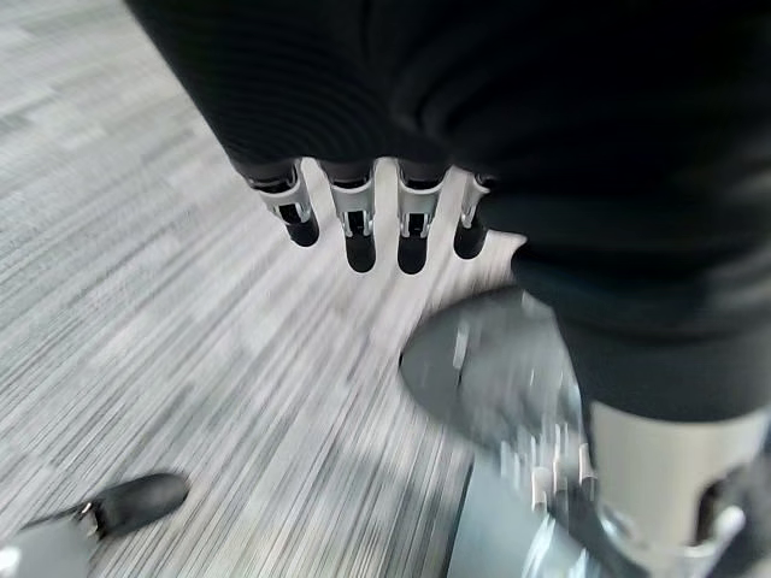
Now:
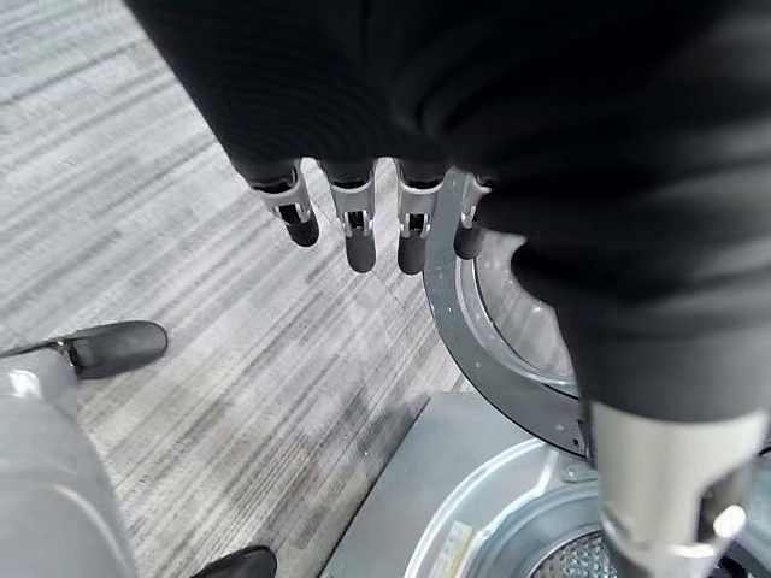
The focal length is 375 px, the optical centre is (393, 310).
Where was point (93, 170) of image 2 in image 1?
[164, 336]
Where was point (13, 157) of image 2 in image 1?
[96, 344]
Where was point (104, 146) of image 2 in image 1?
[168, 312]
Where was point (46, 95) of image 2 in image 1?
[111, 281]
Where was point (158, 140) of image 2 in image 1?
[210, 294]
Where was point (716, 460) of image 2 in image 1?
on the gripper
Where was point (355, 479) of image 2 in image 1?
[438, 558]
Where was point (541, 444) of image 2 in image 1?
hidden
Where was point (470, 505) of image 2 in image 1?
[558, 560]
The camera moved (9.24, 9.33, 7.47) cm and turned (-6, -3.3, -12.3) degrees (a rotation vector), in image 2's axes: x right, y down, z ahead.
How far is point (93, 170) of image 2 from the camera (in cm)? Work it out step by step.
In image 1: (164, 336)
Lens distortion: small
With the camera's turn undone = (164, 336) rotated by (6, 3.3, 12.3) degrees = (195, 251)
Shift in x = 195 - 93 = 102 px
Pixels from centre = 195 - 393 = -198 px
Depth = (focal length * move right - pixels from centre * move ahead) / shift = (375 * 9.24 - (-198) * 7.47) / 102 = (3465 - (-1479.06)) / 102 = 4944.06 / 102 = 48.5 cm
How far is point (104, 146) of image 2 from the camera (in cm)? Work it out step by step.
In image 1: (168, 312)
Lens distortion: small
With the camera's turn undone = (168, 312) rotated by (6, 3.3, 12.3) degrees = (203, 229)
Shift in x = 203 - 104 = 99 px
Pixels from centre = 203 - 393 = -190 px
Depth = (focal length * move right - pixels from centre * move ahead) / shift = (375 * 9.24 - (-190) * 7.47) / 99 = (3465 - (-1419.3)) / 99 = 4884.3 / 99 = 49.3 cm
